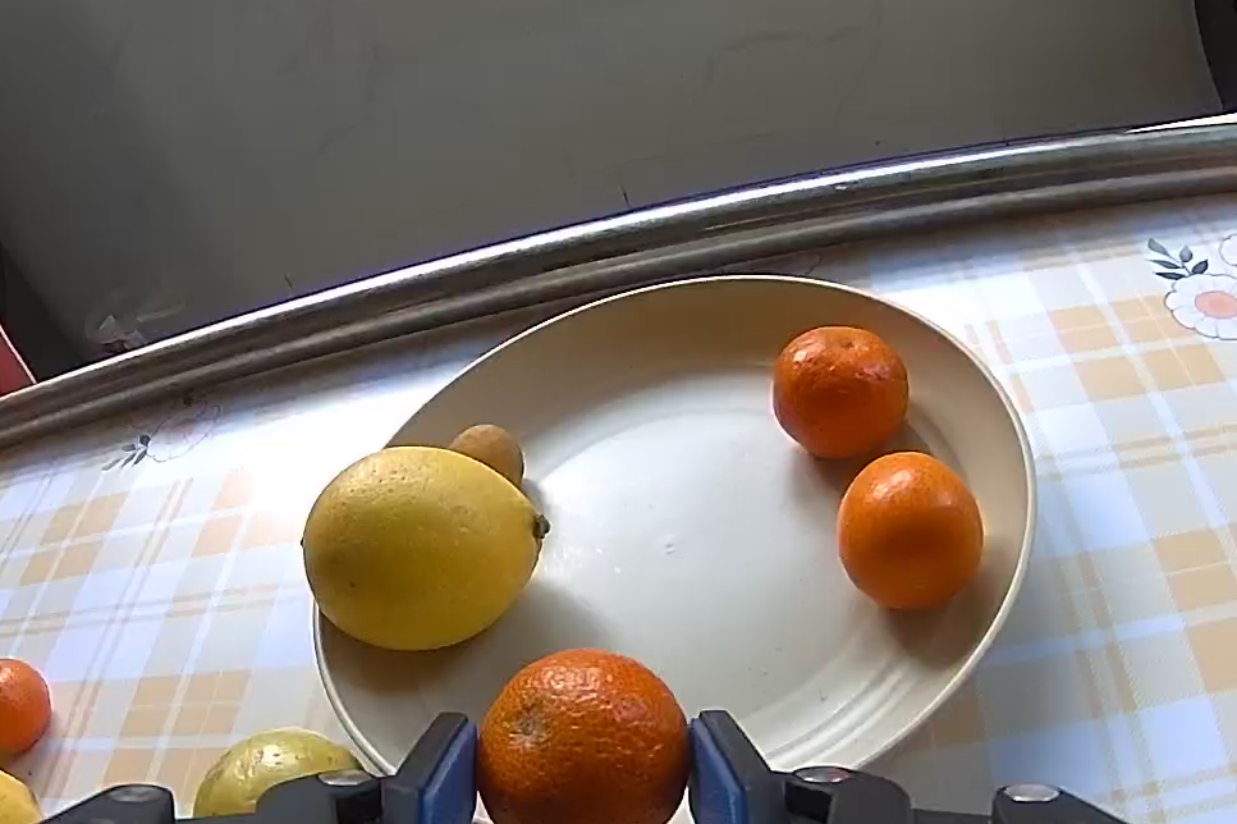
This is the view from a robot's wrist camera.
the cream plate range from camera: 10.4 inches
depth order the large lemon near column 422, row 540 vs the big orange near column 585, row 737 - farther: the large lemon
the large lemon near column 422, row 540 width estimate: 2.2 inches
